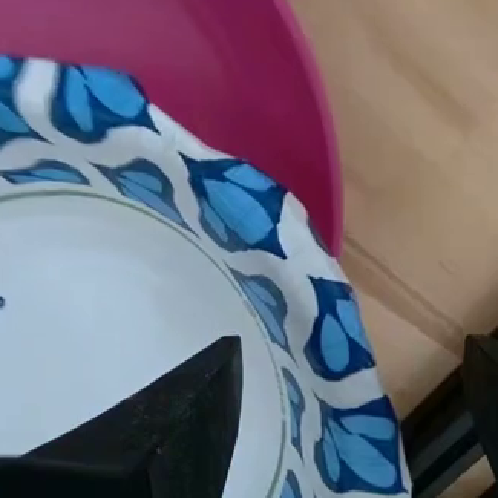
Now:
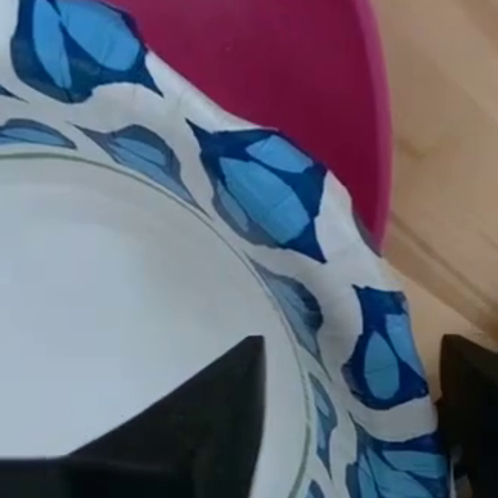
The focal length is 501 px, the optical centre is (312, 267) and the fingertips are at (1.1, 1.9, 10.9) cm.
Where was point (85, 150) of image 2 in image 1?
[96, 186]
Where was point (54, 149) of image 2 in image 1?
[71, 186]
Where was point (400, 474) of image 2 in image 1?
[355, 437]
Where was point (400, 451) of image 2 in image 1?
[354, 416]
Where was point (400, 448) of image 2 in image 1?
[354, 413]
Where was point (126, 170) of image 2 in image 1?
[129, 202]
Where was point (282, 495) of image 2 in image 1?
[262, 493]
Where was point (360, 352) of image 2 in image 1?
[316, 333]
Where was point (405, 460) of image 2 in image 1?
[358, 424]
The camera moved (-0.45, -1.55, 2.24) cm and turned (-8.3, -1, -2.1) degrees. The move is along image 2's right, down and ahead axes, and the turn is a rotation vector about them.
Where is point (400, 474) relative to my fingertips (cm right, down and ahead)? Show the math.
Same point in image 1: (355, 437)
Lens distortion: small
With the camera's turn undone = (355, 437) rotated by (8.3, 1, 2.1) degrees = (357, 361)
Parallax in y = 361 - 474 = -113 px
Pixels from centre = 361 - 267 = 94 px
Depth = (focal length · move down - pixels from centre · move ahead) / parallax = (501 · (-1.55) - 94 · 2.24) / (-113) = (-776.55 - 210.56) / (-113) = -987.11 / (-113) = 8.7 cm
Right of the camera = (x - centre x) · depth / focal length = (400 - 312) · 8.7 / 501 = 1.5 cm
Down from the camera = (y - centre y) · depth / focal length = (474 - 267) · 8.7 / 501 = 3.6 cm
From the fingertips = (right, down, depth) - fingertips = (1.5, 3.6, 8.7) - (1.1, 1.9, 10.9) = (0.4, 1.7, -2.2) cm
Between the fingers? maybe
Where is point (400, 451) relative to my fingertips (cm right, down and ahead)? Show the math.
Same point in image 1: (354, 416)
Lens distortion: small
With the camera's turn undone = (354, 416) rotated by (8.3, 1, 2.1) degrees = (357, 341)
Parallax in y = 341 - 451 = -110 px
Pixels from centre = 341 - 267 = 74 px
Depth = (focal length · move down - pixels from centre · move ahead) / parallax = (501 · (-1.55) - 74 · 2.24) / (-110) = (-776.55 - 165.76) / (-110) = -942.31 / (-110) = 8.6 cm
Right of the camera = (x - centre x) · depth / focal length = (400 - 312) · 8.6 / 501 = 1.5 cm
Down from the camera = (y - centre y) · depth / focal length = (451 - 267) · 8.6 / 501 = 3.2 cm
From the fingertips = (right, down, depth) - fingertips = (1.5, 3.2, 8.6) - (1.1, 1.9, 10.9) = (0.4, 1.3, -2.3) cm
Between the fingers? maybe
